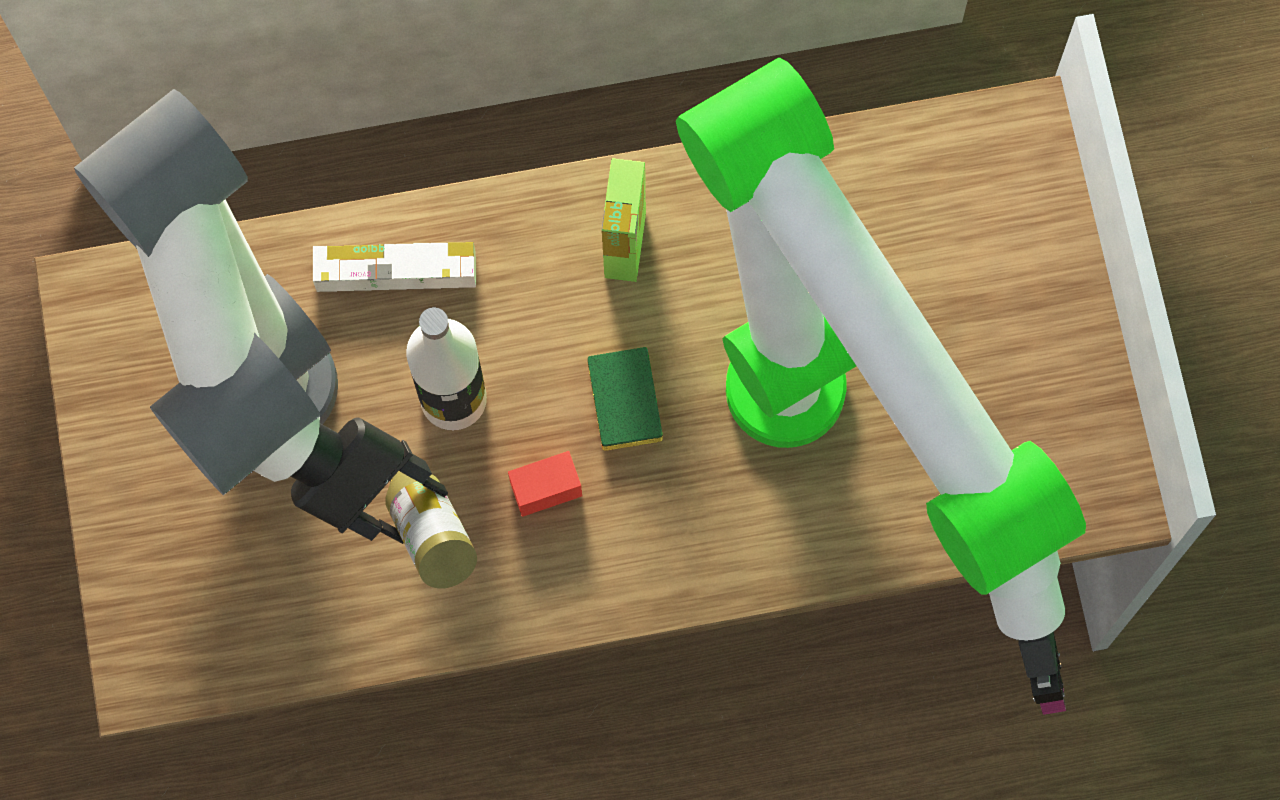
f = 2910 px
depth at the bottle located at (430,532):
286 centimeters.
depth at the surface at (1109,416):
331 centimeters.
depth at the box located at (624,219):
319 centimeters.
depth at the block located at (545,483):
324 centimeters.
